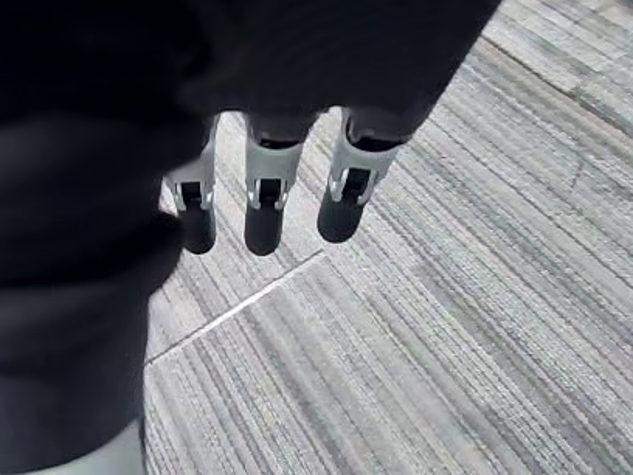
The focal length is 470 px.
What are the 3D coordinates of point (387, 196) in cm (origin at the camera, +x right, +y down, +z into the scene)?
(9.1, -5.2, 65.1)

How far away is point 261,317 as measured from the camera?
1.918 ft

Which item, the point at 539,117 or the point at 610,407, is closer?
the point at 610,407

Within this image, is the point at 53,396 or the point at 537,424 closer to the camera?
the point at 53,396

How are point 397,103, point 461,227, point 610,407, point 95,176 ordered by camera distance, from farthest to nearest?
1. point 461,227
2. point 610,407
3. point 397,103
4. point 95,176

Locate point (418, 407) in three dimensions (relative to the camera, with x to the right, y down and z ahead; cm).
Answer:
(10.9, 18.4, 50.8)

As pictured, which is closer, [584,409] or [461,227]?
[584,409]

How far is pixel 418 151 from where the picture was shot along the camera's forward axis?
0.68 metres

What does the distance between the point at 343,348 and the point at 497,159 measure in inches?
12.31

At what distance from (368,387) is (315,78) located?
49.4cm

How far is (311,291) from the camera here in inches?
23.37

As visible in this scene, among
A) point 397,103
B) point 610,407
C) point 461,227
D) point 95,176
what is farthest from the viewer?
point 461,227

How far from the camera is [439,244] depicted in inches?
23.95

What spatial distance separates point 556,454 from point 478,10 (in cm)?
49.9

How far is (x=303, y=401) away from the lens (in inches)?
20.70

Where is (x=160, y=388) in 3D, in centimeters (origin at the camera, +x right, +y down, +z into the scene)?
(-19.7, 19.3, 55.8)

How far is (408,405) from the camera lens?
51.1cm

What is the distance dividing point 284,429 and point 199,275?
0.24 meters

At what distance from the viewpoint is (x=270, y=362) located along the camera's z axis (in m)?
0.55

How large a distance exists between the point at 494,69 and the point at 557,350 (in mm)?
403

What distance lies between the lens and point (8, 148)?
43mm

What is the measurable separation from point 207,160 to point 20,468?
109 mm

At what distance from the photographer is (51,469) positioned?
55 mm
